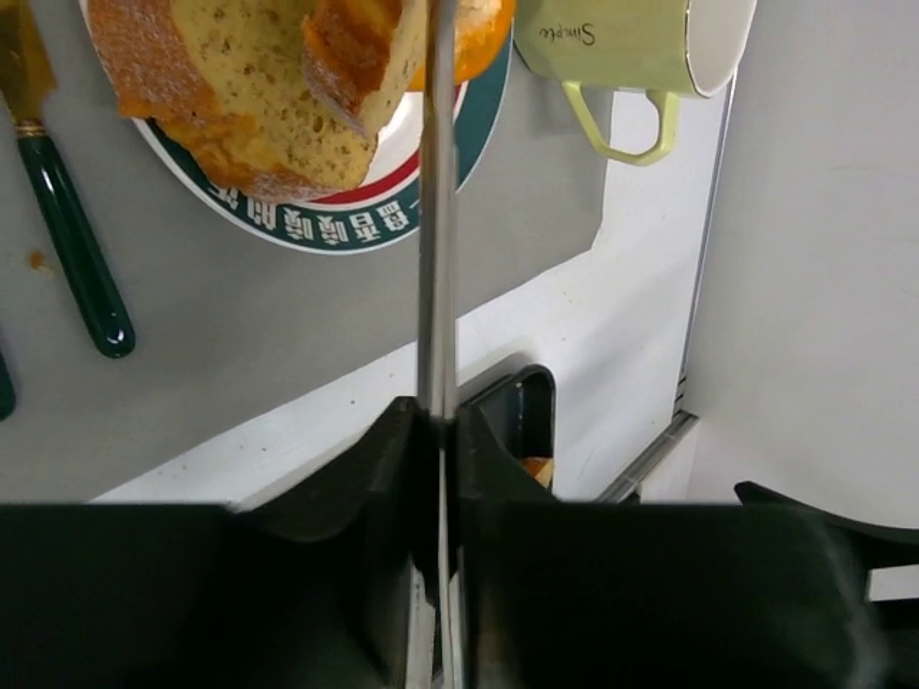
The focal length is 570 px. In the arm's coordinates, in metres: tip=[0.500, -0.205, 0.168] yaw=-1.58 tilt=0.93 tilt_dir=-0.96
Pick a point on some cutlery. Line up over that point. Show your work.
Cutlery: pixel (26, 78)
Where the gripper would land: (203, 301)
Gap right in the image ≈ -0.044 m
Gap up in the image ≈ 0.083 m
Image right, in the arm's axes = (cos(yaw), sin(yaw)) = (cos(-1.58), sin(-1.58)) = (-0.009, -1.000)
Image up, in the arm's axes = (-sin(yaw), cos(yaw)) = (1.000, -0.009)
Move = gap right × image right + gap up × image up = -0.044 × (-0.009, -1.000) + 0.083 × (1.000, -0.009) = (0.083, 0.043) m
Target = tip + move = (0.500, -0.205) + (0.083, 0.043) = (0.583, -0.162) m
Length of the move = √(0.083² + 0.043²) = 0.093 m
Lined up already (within 0.02 m)? 0.093 ≥ 0.02, so no
